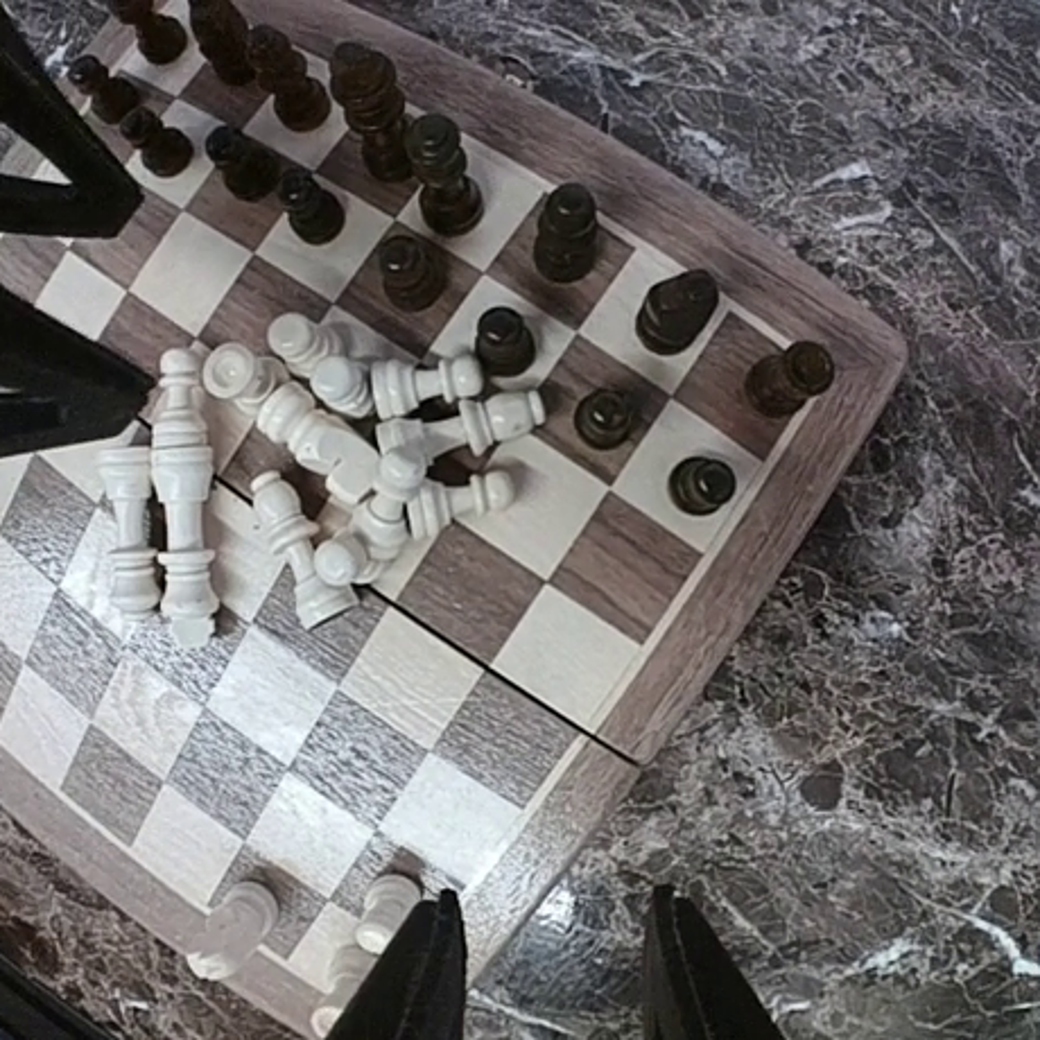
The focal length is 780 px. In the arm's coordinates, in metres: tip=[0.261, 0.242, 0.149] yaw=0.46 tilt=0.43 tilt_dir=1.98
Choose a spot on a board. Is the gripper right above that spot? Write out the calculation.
Board: pixel (444, 735)
Where the gripper would land: (545, 726)
Gap right in the image ~ -0.027 m
Gap up in the image ~ -0.003 m
Image right, in the arm's axes = (cos(yaw), sin(yaw)) = (cos(0.46), sin(0.46)) = (0.896, 0.444)
Image up, in the arm's axes = (-sin(yaw), cos(yaw)) = (-0.444, 0.896)
Move = gap right * image right + gap up * image up = -0.027 * (0.896, 0.444) + (-0.003) * (-0.444, 0.896) = (-0.023, -0.015) m
Goal = tip + move = (0.261, 0.242) + (-0.023, -0.015) = (0.238, 0.227) m
Length of the move = sqrt((-0.023)**2 + (-0.015)**2) = 0.027 m
Lined up (within 0.02 m)? 0.027 >= 0.02, so no
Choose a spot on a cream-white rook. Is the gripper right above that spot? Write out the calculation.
Cream-white rook: pixel (182, 469)
Where the gripper would land: (545, 726)
Gap right in the image ~ -0.095 m
Gap up in the image ~ 0.069 m
Image right, in the arm's axes = (cos(yaw), sin(yaw)) = (cos(0.46), sin(0.46)) = (0.896, 0.444)
Image up, in the arm's axes = (-sin(yaw), cos(yaw)) = (-0.444, 0.896)
Move = gap right * image right + gap up * image up = -0.095 * (0.896, 0.444) + 0.069 * (-0.444, 0.896) = (-0.116, 0.020) m
Goal = tip + move = (0.261, 0.242) + (-0.116, 0.020) = (0.145, 0.262) m
Length of the move = sqrt((-0.116)**2 + 0.020**2) = 0.118 m
Lined up (within 0.02 m)? 0.118 >= 0.02, so no
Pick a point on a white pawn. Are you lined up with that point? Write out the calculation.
White pawn: pixel (403, 385)
Where the gripper would land: (545, 726)
Gap right in the image ~ -0.035 m
Gap up in the image ~ 0.089 m
Image right, in the arm's axes = (cos(yaw), sin(yaw)) = (cos(0.46), sin(0.46)) = (0.896, 0.444)
Image up, in the arm's axes = (-sin(yaw), cos(yaw)) = (-0.444, 0.896)
Move = gap right * image right + gap up * image up = -0.035 * (0.896, 0.444) + 0.089 * (-0.444, 0.896) = (-0.071, 0.064) m
Goal = tip + move = (0.261, 0.242) + (-0.071, 0.064) = (0.190, 0.306) m
Length of the move = sqrt((-0.071)**2 + 0.064**2) = 0.096 m
Lined up (within 0.02 m)? 0.096 >= 0.02, so no
